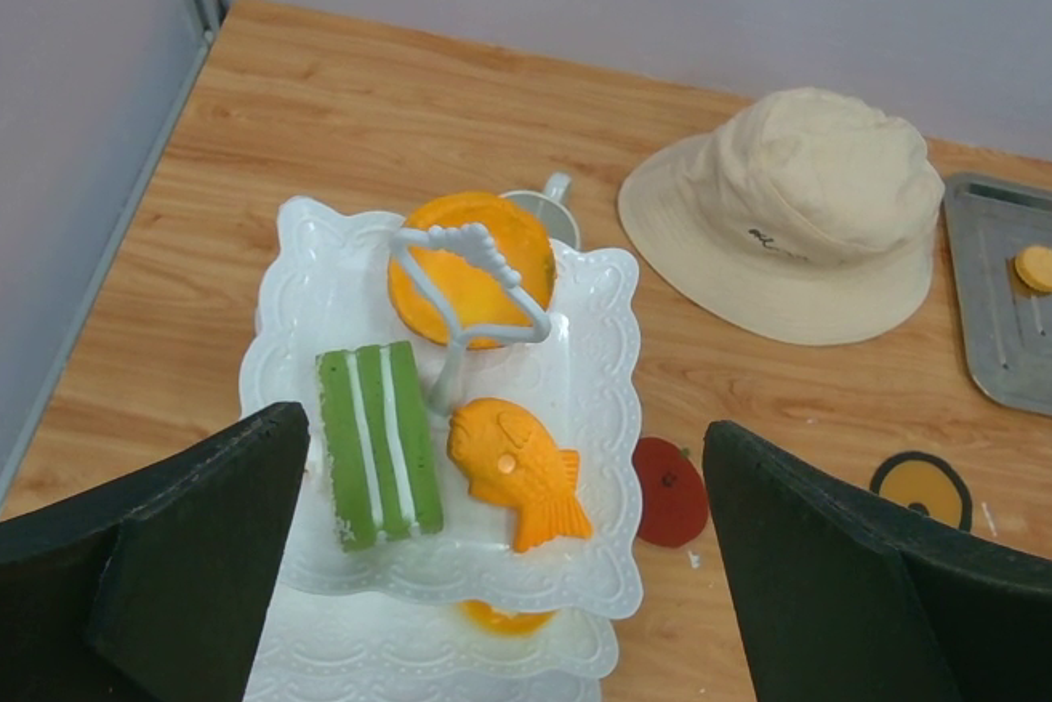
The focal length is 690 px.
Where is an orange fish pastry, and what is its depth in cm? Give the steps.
Pixel: (521, 472)
Endpoints: (467, 403), (573, 536)
Apparent size = √((573 − 467)² + (536 − 403)²) = 170 px
Real size ≈ 6.0 cm
Distance from the camera = focal length × real size / apparent size = 690 × 6.0 / 170 = 24.4 cm
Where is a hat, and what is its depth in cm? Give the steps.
Pixel: (780, 209)
Endpoints: (678, 289), (928, 162)
Apparent size = √((928 − 678)² + (289 − 162)²) = 280 px
Real size ≈ 21.9 cm
Distance from the camera = focal length × real size / apparent size = 690 × 21.9 / 280 = 54.0 cm
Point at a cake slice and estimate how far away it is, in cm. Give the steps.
Pixel: (378, 444)
Endpoints: (363, 348), (392, 538)
Apparent size = √((392 − 363)² + (538 − 348)²) = 192 px
Real size ≈ 6.4 cm
Distance from the camera = focal length × real size / apparent size = 690 × 6.4 / 192 = 23.0 cm
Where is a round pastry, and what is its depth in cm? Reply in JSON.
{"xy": [473, 292], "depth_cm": 24.2}
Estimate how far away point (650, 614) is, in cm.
48.3
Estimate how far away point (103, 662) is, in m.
0.076
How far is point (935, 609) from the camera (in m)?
0.068
